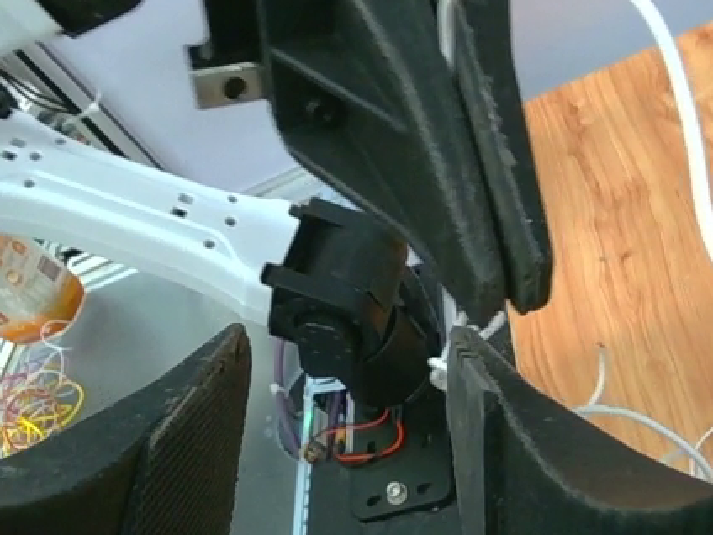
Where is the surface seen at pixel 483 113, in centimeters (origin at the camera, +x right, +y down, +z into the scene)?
(2.2, -2.6, 12.3)

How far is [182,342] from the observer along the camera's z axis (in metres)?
0.688

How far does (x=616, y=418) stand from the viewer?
418mm

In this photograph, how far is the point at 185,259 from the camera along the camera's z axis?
1.351 ft

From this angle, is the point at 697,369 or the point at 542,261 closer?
the point at 542,261

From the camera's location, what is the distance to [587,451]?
8.2 centimetres

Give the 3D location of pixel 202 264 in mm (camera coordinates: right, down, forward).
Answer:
(-86, -2, 409)

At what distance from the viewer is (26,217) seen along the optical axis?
1.375ft

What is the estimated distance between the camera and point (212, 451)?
0.345ft

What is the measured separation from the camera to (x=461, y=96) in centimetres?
12.6

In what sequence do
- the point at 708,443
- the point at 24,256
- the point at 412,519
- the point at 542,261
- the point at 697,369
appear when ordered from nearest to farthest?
the point at 542,261
the point at 708,443
the point at 697,369
the point at 412,519
the point at 24,256

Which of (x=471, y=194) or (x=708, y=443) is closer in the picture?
(x=471, y=194)

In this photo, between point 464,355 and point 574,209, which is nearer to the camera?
point 464,355

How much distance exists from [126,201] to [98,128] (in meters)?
0.349

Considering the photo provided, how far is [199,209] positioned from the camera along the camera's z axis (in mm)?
418

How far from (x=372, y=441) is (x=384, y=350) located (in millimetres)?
77

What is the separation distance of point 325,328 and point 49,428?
1.397 feet

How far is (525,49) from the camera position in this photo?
26.07 inches

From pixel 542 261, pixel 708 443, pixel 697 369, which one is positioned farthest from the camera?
pixel 697 369

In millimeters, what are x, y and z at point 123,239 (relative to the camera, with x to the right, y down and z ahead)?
(-132, -16, 415)

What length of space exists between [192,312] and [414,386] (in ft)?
1.011

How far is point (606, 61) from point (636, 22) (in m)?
0.043

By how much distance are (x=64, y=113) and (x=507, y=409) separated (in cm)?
68.7
